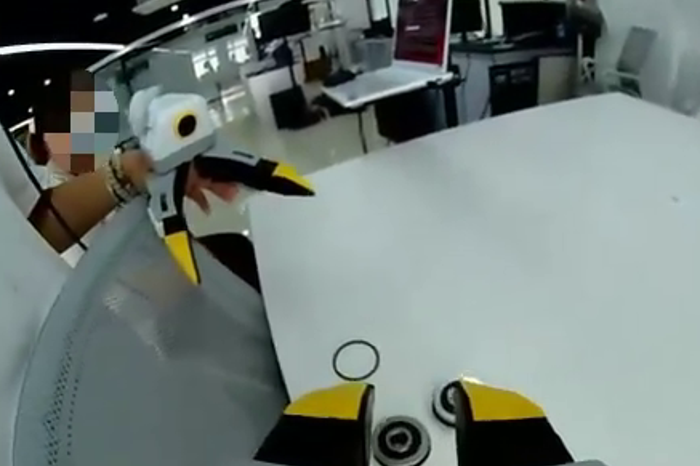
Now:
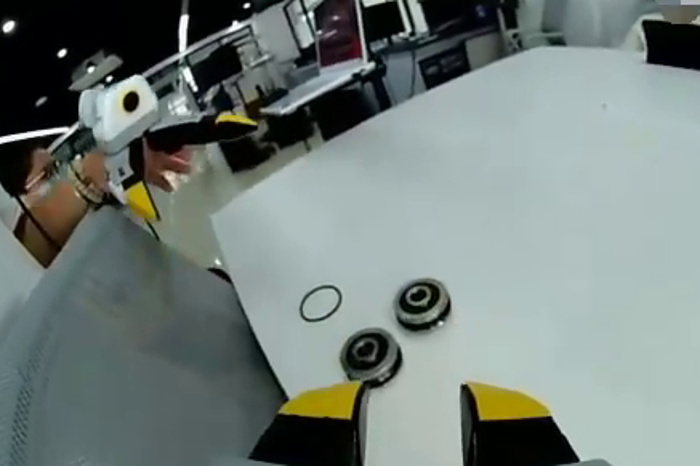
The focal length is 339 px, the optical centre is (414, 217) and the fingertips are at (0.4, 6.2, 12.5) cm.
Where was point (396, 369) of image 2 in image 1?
[422, 462]
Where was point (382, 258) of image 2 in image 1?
[420, 310]
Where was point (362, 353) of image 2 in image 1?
[395, 441]
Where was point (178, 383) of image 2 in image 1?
[196, 396]
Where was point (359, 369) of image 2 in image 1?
[390, 456]
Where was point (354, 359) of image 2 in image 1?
[386, 446]
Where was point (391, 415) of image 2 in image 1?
out of view
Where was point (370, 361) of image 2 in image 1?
[402, 451]
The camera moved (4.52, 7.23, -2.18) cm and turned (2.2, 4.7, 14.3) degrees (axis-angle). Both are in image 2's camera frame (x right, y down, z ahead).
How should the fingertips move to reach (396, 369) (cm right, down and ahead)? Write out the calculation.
In image 1: (422, 462)
Lens distortion: too large to triangulate
Estimated depth ≈ 21.1 cm
Right of the camera ≈ -1.3 cm
Down from the camera ≈ 10.2 cm
From the fingertips = (right, down, depth) − fingertips = (-1.3, 10.2, 21.1) − (0.4, 6.2, 12.5) = (-1.7, 4.0, 8.6) cm
Would the fingertips close on that exact spot? no
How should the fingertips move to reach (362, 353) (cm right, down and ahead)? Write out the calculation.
In image 1: (395, 441)
Lens distortion: too large to triangulate
Estimated depth ≈ 21.6 cm
Right of the camera ≈ -3.5 cm
Down from the camera ≈ 9.3 cm
From the fingertips = (right, down, depth) − fingertips = (-3.5, 9.3, 21.6) − (0.4, 6.2, 12.5) = (-3.9, 3.1, 9.1) cm
Would the fingertips close on that exact spot? no
